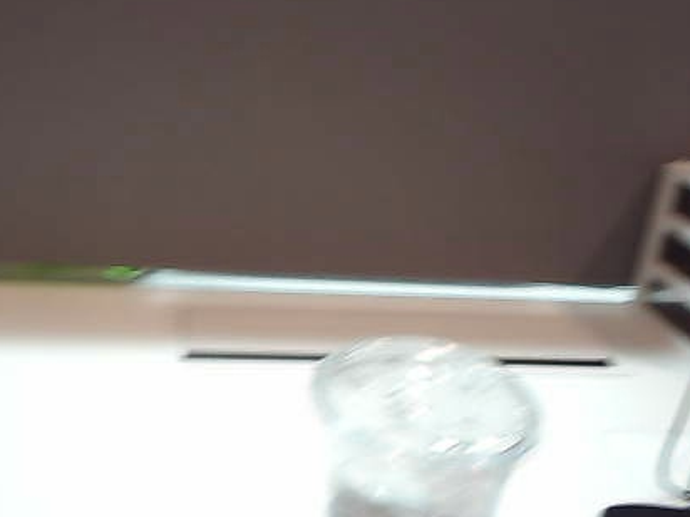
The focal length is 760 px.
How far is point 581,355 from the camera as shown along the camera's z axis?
2.262ft

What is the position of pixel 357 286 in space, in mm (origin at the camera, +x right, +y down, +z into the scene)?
(13, 29, 776)

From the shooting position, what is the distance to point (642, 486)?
0.516m

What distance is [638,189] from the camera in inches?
29.37

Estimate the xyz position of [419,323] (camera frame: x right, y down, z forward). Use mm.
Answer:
(70, 62, 713)

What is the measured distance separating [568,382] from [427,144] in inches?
9.57

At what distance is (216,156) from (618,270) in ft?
1.373

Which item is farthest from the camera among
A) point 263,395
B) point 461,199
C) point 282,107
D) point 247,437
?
point 461,199

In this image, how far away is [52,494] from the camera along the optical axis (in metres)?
0.440

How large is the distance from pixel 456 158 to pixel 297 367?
0.248 m

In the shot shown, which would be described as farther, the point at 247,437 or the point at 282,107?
the point at 282,107

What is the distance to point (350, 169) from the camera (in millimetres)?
698

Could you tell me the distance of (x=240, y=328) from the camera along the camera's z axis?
664 millimetres

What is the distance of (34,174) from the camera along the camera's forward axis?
65.8cm

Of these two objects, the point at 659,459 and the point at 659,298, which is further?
the point at 659,298

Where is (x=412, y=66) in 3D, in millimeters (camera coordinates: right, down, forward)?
(58, -166, 664)

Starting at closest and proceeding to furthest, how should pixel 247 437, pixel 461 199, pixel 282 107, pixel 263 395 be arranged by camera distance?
pixel 247 437
pixel 263 395
pixel 282 107
pixel 461 199

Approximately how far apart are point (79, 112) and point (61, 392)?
241 mm

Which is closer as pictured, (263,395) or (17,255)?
(263,395)

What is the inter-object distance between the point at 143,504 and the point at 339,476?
0.597ft

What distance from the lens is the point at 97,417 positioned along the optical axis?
1.699 feet

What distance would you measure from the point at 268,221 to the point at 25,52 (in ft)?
0.807

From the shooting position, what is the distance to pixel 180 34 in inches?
24.62
